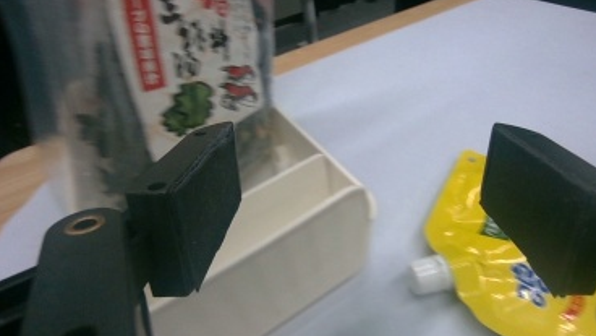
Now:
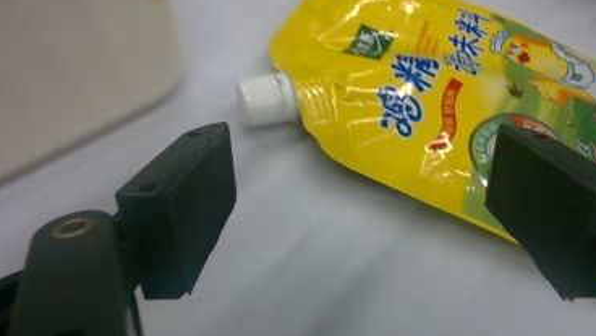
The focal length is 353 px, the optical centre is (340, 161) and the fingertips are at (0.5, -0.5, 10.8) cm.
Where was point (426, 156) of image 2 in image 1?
[561, 326]
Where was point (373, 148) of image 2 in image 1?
[514, 315]
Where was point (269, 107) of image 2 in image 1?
[433, 280]
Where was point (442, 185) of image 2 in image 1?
out of view
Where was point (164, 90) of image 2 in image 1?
[356, 268]
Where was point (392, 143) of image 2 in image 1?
[530, 312]
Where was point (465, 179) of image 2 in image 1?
out of view
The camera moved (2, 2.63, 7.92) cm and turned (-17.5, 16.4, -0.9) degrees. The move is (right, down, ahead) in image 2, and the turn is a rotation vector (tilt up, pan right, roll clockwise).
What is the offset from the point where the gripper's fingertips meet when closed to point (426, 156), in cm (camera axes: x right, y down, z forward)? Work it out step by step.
In image 1: (561, 326)
Lens distortion: small
Corrected for the turn = (561, 326) rotated by (17.5, -16.4, 0.9) degrees = (426, 198)
Parallax in y = 198 - 156 = 42 px
Pixels from centre = 198 - 161 = 37 px
Depth = (focal length * move down - pixels from centre * move ahead) / parallax = (353 * 2.63 - 37 * 7.92) / 42 = (928.39 - 293.04) / 42 = 635.35 / 42 = 15.1 cm
Right of the camera = (x - centre x) * depth / focal length = (426 - 340) * 15.1 / 353 = 3.7 cm
Down from the camera = (y - centre y) * depth / focal length = (156 - 161) * 15.1 / 353 = -0.2 cm
Offset = (right, down, depth) - fingertips = (3.7, -0.2, 15.1) - (0.5, -0.5, 10.8) = (3.2, 0.3, 4.3) cm
Would the fingertips close on that exact spot? no
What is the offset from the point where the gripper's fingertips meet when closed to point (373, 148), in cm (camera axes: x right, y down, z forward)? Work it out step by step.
In image 1: (514, 315)
Lens distortion: small
Corrected for the turn = (514, 315) rotated by (17.5, -16.4, 0.9) degrees = (391, 192)
Parallax in y = 192 - 148 = 44 px
Pixels from centre = 192 - 161 = 31 px
Depth = (focal length * move down - pixels from centre * move ahead) / parallax = (353 * 2.63 - 31 * 7.92) / 44 = (928.39 - 245.52) / 44 = 682.87 / 44 = 15.5 cm
Right of the camera = (x - centre x) * depth / focal length = (373 - 340) * 15.5 / 353 = 1.4 cm
Down from the camera = (y - centre y) * depth / focal length = (148 - 161) * 15.5 / 353 = -0.6 cm
Offset = (right, down, depth) - fingertips = (1.4, -0.6, 15.5) - (0.5, -0.5, 10.8) = (0.9, -0.1, 4.7) cm
Would the fingertips close on that exact spot? no
